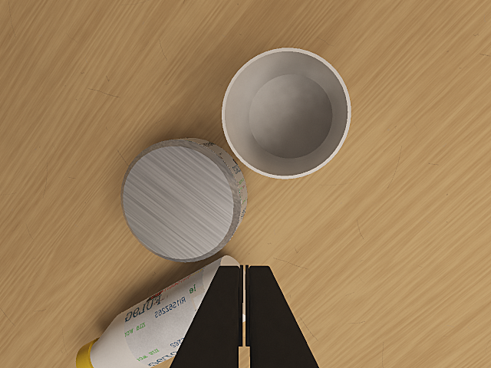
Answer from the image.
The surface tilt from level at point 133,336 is 24°.
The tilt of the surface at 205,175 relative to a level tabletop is 0°.
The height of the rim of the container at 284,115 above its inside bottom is 6.6 cm.
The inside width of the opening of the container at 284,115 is 6.1 cm.
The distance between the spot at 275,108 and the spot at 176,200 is 9.2 cm.
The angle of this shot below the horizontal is 76°.
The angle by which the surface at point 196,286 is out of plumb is 38°.
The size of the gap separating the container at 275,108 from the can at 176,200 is 1.8 cm.
